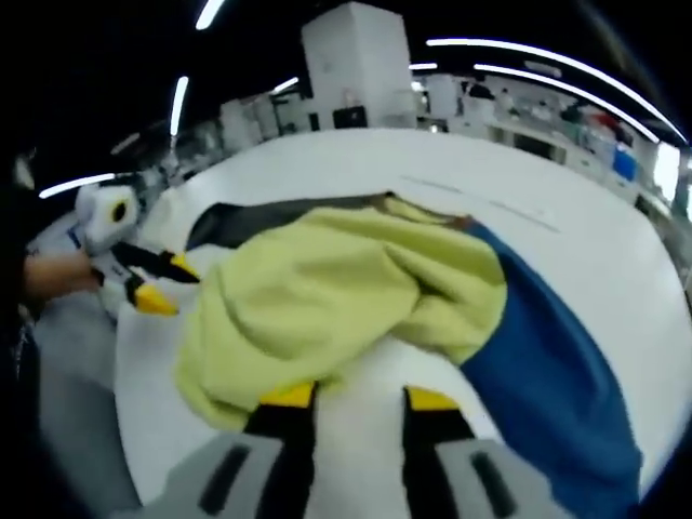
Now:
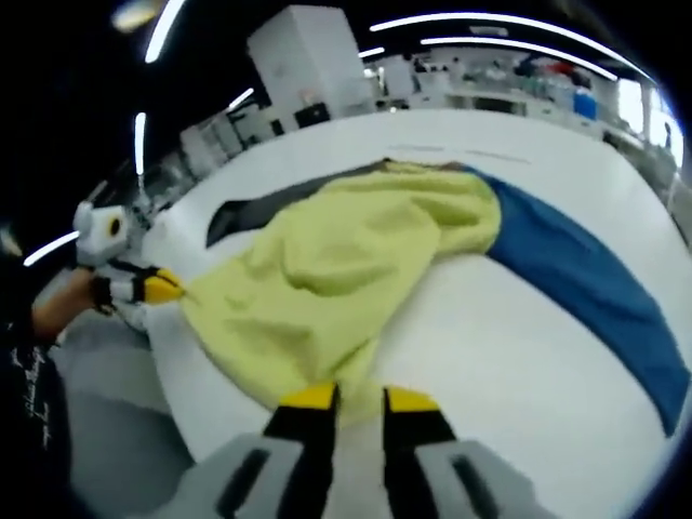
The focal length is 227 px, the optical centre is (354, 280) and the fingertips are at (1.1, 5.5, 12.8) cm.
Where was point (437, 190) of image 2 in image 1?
[425, 253]
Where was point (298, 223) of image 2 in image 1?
[266, 254]
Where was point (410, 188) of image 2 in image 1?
[395, 242]
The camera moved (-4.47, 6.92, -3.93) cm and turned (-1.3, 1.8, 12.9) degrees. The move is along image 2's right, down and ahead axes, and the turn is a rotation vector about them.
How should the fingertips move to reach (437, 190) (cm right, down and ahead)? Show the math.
Same point in image 1: (425, 253)
Lens distortion: too large to triangulate
Estimated depth ≈ 24.9 cm
Right of the camera ≈ 10.1 cm
Down from the camera ≈ -11.0 cm
Offset = (right, down, depth) - fingertips = (10.1, -11.0, 24.9) - (1.1, 5.5, 12.8) = (9.0, -16.5, 12.1) cm
Between the fingers? no
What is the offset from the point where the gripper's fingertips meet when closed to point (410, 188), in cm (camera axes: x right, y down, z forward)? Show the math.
Same point in image 1: (395, 242)
Lens distortion: too large to triangulate
Estimated depth ≈ 27.0 cm
Right of the camera ≈ 7.2 cm
Down from the camera ≈ -11.9 cm
Offset = (right, down, depth) - fingertips = (7.2, -11.9, 27.0) - (1.1, 5.5, 12.8) = (6.1, -17.4, 14.2) cm
Between the fingers? no
